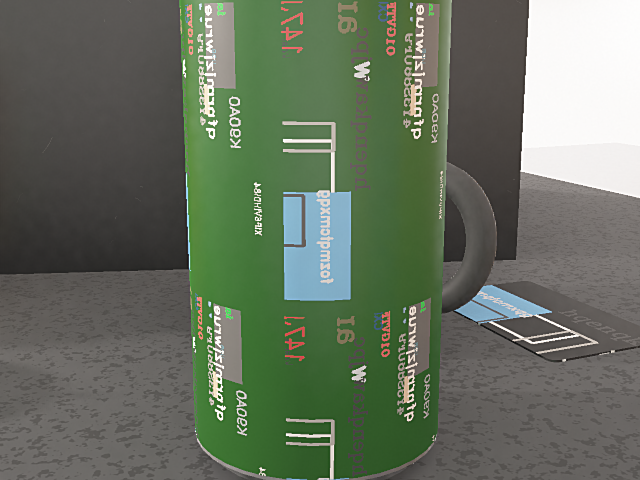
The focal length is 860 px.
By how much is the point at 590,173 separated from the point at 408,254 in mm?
4969

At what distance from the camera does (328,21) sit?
181mm

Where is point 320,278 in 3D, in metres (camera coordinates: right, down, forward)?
(0.000, 0.009, 0.194)

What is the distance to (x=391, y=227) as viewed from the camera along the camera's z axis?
0.196 m

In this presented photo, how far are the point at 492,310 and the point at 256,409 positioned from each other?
0.166 m

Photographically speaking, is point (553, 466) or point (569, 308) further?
point (569, 308)

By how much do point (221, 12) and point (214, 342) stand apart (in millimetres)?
77

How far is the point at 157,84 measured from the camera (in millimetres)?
391

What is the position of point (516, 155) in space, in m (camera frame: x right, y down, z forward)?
(0.095, -0.041, 0.417)

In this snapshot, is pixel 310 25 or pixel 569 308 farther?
pixel 569 308

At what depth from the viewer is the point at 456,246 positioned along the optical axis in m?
0.424

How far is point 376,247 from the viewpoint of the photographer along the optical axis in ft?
0.641

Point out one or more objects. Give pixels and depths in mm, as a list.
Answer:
- card (549, 322): 332 mm

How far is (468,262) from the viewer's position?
28.0 centimetres

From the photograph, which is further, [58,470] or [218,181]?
[58,470]

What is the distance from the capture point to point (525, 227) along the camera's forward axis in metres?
0.503

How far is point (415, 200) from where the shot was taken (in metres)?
0.199

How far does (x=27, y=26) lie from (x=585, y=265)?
11.07 inches
